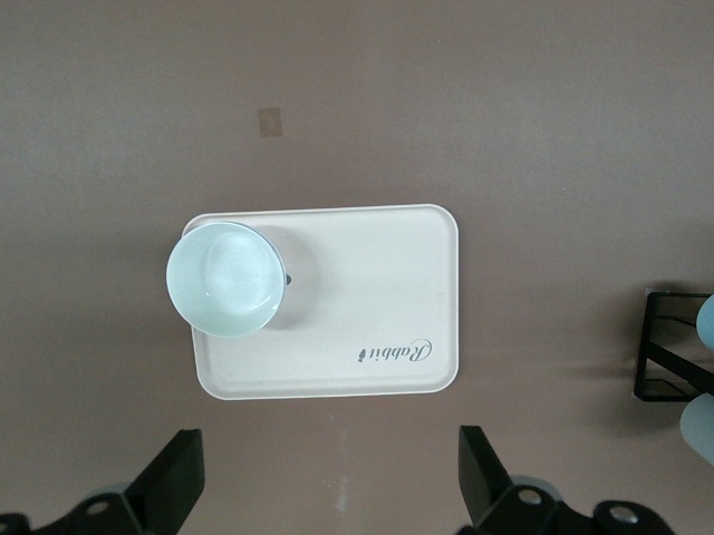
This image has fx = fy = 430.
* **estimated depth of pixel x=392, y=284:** 49.7 centimeters.
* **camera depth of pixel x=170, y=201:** 48.2 centimeters.
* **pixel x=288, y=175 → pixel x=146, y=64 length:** 18.8 centimeters.
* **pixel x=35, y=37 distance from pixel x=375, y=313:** 46.7 centimeters.
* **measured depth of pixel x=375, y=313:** 50.3 centimeters.
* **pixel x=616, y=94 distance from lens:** 45.8 centimeters.
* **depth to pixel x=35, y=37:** 45.1 centimeters.
